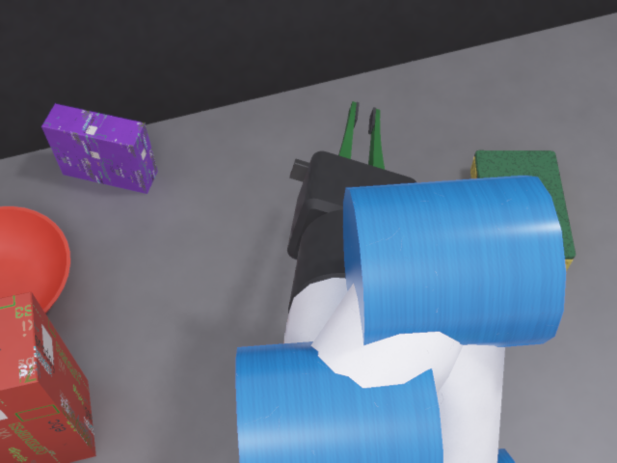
The box located at 101,148 sits 26.9 inches from the camera.
The image puts the surface at 214,263 at a depth of 27.1 inches.
Going straight from the box located at 101,148 to the surface at 415,189 covers 16.3 inches.
The surface at 260,148 has a depth from the camera of 29.8 inches.
From where the picture was taken, the surface at 278,327 is about 25.8 inches away.
Along the camera's viewing axis, the surface at 415,189 is 13.5 inches out.
From the lens, the surface at 57,377 is about 20.6 inches away.
